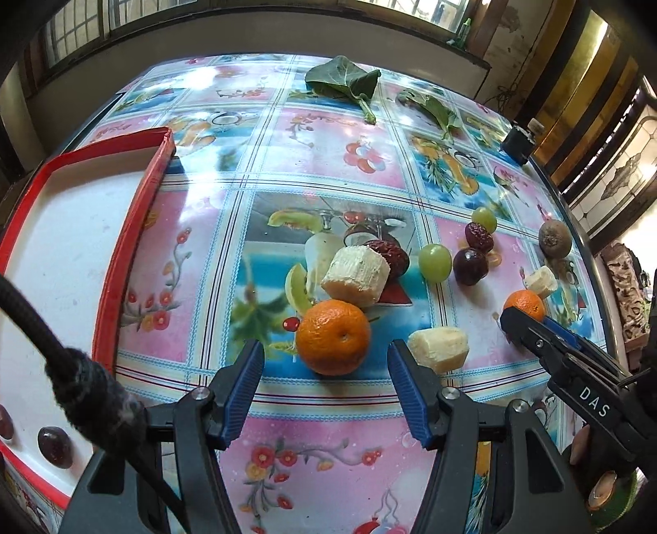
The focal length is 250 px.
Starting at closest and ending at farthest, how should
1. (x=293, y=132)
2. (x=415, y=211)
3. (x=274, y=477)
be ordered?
(x=274, y=477) < (x=415, y=211) < (x=293, y=132)

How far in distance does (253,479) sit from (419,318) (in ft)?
0.445

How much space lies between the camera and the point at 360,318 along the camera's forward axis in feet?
0.375

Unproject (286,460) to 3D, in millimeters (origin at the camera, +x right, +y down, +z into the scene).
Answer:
(-20, 93, 104)

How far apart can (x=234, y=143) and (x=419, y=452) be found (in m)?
0.278

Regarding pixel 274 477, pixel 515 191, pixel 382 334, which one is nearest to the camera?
pixel 274 477

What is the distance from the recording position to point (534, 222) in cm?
23.8

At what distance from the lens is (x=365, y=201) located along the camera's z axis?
0.189 meters

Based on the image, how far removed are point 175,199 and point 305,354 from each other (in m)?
0.152

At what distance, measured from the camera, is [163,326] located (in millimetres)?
123

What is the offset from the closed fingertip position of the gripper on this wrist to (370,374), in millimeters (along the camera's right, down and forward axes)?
(25, 19, 1)

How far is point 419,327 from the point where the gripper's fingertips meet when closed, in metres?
0.062

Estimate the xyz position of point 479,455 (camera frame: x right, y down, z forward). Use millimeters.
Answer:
(102, 118, 113)

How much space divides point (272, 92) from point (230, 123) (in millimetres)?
101

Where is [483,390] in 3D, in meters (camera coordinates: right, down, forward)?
(0.107, 0.077, 0.135)

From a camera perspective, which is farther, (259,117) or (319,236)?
(259,117)

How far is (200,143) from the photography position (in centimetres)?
19.7

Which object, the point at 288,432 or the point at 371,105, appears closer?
the point at 288,432

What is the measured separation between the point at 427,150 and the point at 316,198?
16.8 cm

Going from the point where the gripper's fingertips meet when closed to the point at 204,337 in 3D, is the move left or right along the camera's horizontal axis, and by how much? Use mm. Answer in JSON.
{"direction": "left", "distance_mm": 67}

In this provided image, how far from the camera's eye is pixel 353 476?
0.103 meters

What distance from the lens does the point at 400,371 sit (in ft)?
0.316

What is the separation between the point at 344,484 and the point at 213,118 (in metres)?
0.337

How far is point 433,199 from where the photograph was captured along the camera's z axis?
0.208 meters

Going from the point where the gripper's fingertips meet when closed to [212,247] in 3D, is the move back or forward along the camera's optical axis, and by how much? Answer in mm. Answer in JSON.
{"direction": "forward", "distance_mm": 20}

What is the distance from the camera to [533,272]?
0.196m

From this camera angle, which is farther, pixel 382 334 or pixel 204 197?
pixel 204 197
